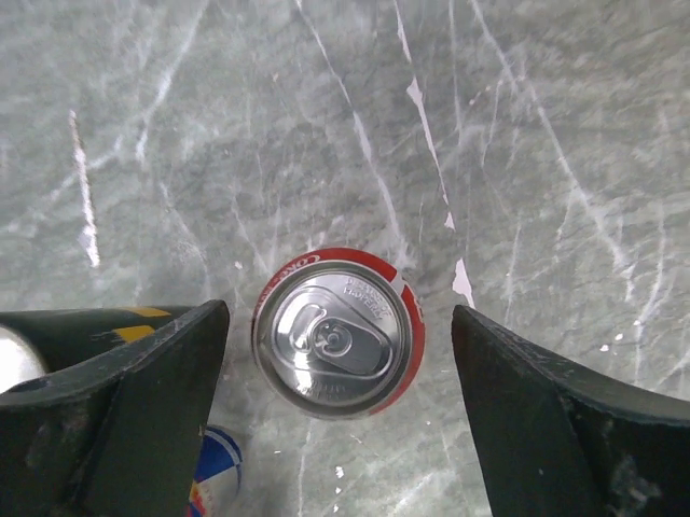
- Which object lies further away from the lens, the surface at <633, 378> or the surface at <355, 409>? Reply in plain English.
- Of the two, the surface at <633, 378> and the surface at <355, 409>, the farther is the surface at <633, 378>.
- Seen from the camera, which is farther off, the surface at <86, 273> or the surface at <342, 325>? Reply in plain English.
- Depth comparison of the surface at <86, 273> and the surface at <342, 325>: the farther is the surface at <86, 273>.
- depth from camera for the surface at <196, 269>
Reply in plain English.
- The camera's distance to the surface at <196, 269> comes out to 26.4 cm.
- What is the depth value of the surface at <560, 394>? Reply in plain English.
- The distance from the camera to the surface at <560, 394> is 7.7 cm.
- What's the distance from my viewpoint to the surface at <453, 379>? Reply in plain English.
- The depth of the surface at <453, 379> is 25.1 cm.
